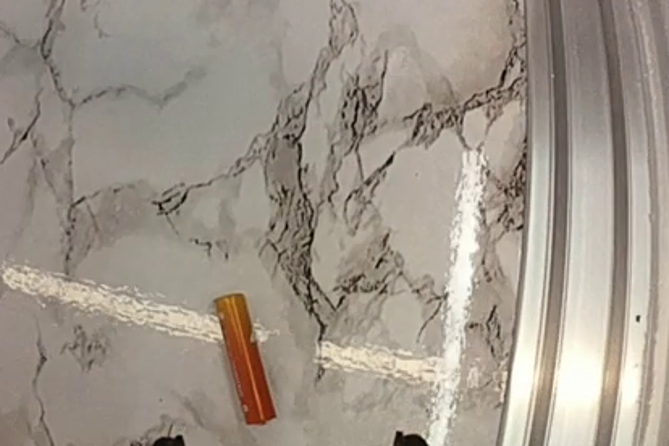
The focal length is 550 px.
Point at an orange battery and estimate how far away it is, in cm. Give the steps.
Position in the image: (235, 320)
Edges: (228, 296), (262, 423)
Size in pixels = sqrt((262 - 228)**2 + (423 - 296)**2) = 131 px
Physical size ~ 4.3 cm
Depth = focal length * physical size / size in pixels = 550 * 4.3 / 131 = 18.1 cm
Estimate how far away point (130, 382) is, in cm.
17.2
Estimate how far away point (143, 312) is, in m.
0.180
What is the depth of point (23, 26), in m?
0.219
